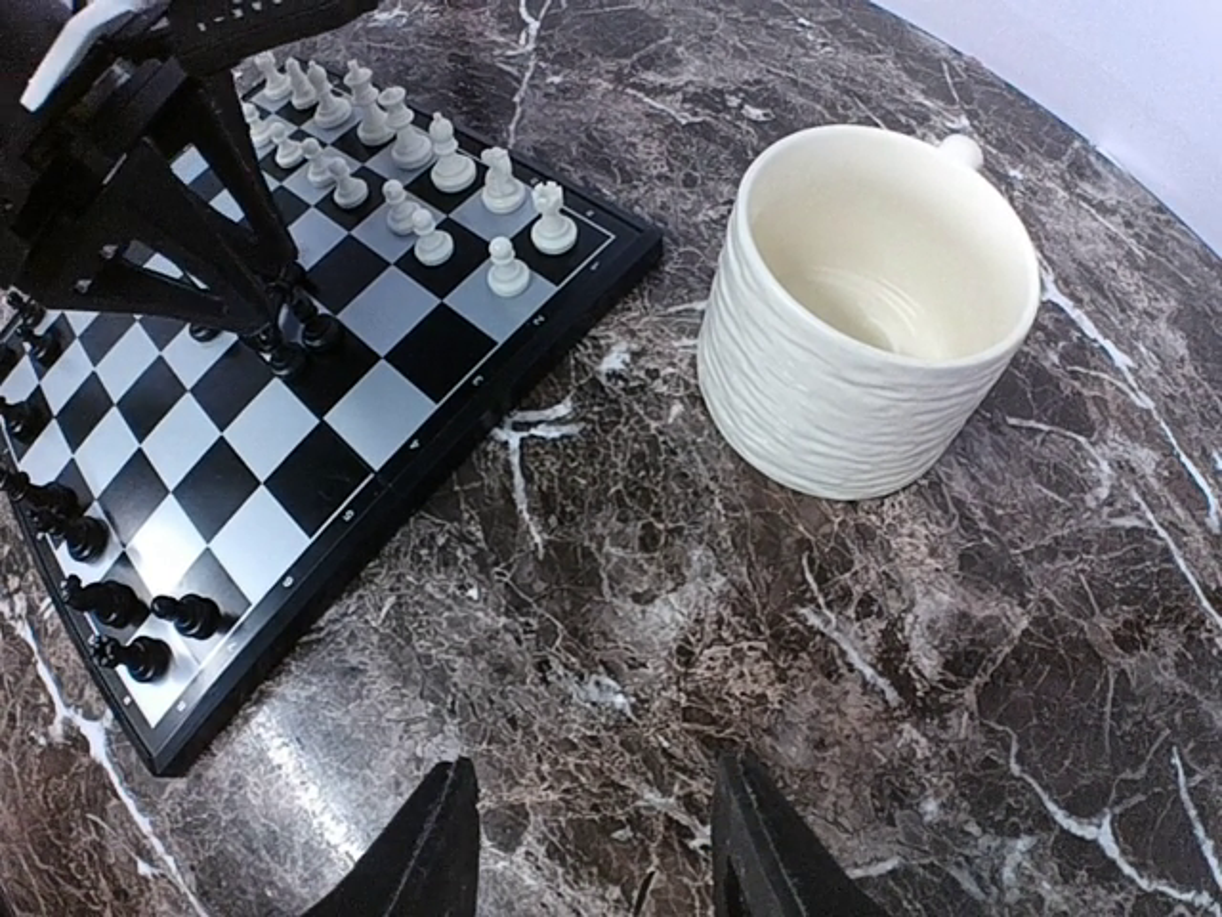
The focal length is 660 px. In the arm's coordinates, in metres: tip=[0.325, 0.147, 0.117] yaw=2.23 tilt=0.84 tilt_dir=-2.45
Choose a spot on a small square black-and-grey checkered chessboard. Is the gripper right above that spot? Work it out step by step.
Small square black-and-grey checkered chessboard: at (243, 488)
Going straight down, the gripper lands at: (611, 755)
Error right in the image ≈ -0.134 m
Error up in the image ≈ 0.086 m
Image right, in the arm's axes = (cos(yaw), sin(yaw)) = (cos(2.23), sin(2.23)) = (-0.612, 0.790)
Image up, in the arm's axes = (-sin(yaw), cos(yaw)) = (-0.790, -0.612)
Move = error right × image right + error up × image up = -0.134 × (-0.612, 0.790) + 0.086 × (-0.790, -0.612) = (0.014, -0.158) m
New position = tip + move = (0.325, 0.147) + (0.014, -0.158) = (0.339, -0.011) m
Distance to move = √(0.014² + (-0.158)²) = 0.159 m
Lined up (within 0.02 m)? 0.159 ≥ 0.02, so no
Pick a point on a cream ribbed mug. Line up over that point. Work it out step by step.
Cream ribbed mug: at (875, 295)
Going straight down, the gripper lands at: (611, 755)
Error right in the image ≈ 0.096 m
Error up in the image ≈ 0.147 m
Image right, in the arm's axes = (cos(yaw), sin(yaw)) = (cos(2.23), sin(2.23)) = (-0.612, 0.790)
Image up, in the arm's axes = (-sin(yaw), cos(yaw)) = (-0.790, -0.612)
Move = error right × image right + error up × image up = 0.096 × (-0.612, 0.790) + 0.147 × (-0.790, -0.612) = (-0.175, -0.014) m
New position = tip + move = (0.325, 0.147) + (-0.175, -0.014) = (0.150, 0.133) m
Distance to move = √((-0.175)² + (-0.014)²) = 0.176 m
Lined up before the move (within 0.02 m)? 0.176 ≥ 0.02, so no
